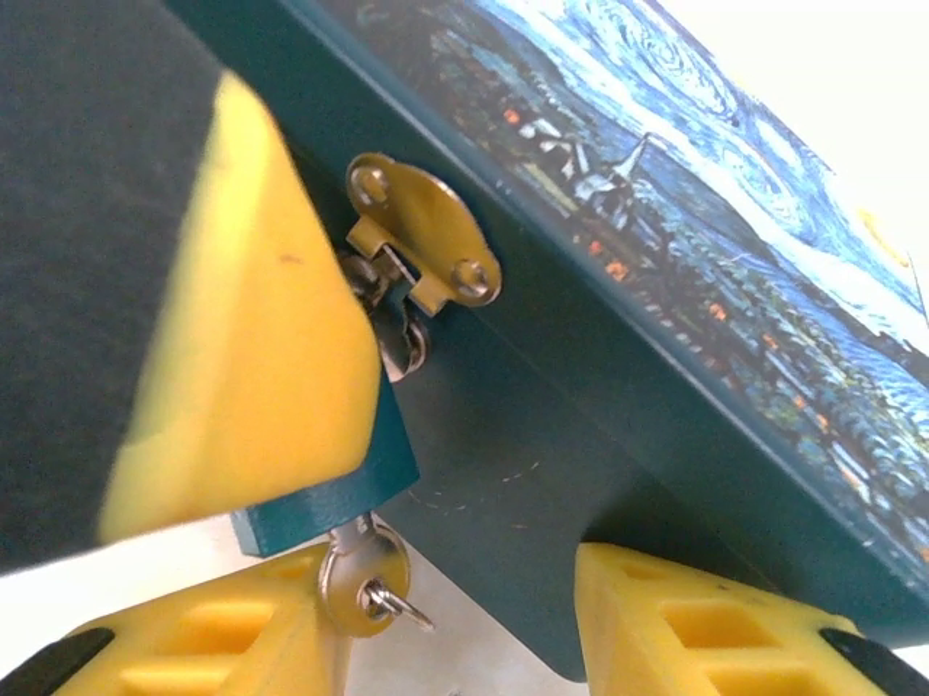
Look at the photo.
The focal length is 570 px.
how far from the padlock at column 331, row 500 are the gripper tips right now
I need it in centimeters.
3.6 centimetres.
